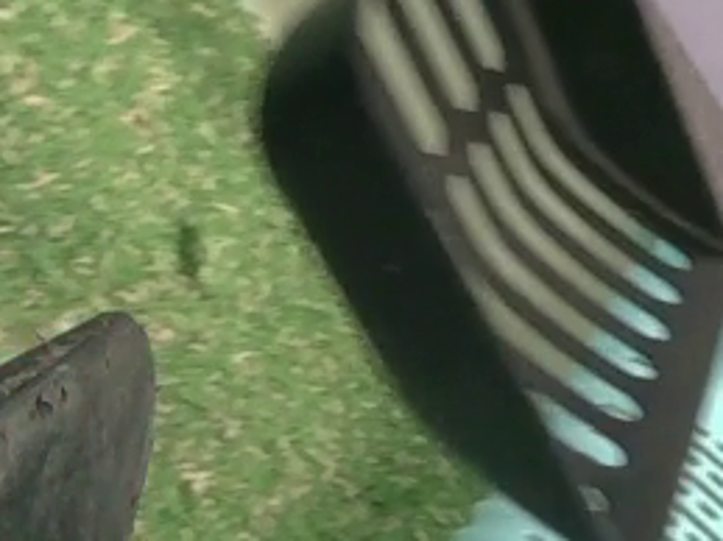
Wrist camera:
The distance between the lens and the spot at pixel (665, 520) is 199 mm.
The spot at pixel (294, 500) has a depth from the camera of 410 mm.
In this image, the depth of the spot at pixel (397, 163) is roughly 162 mm.
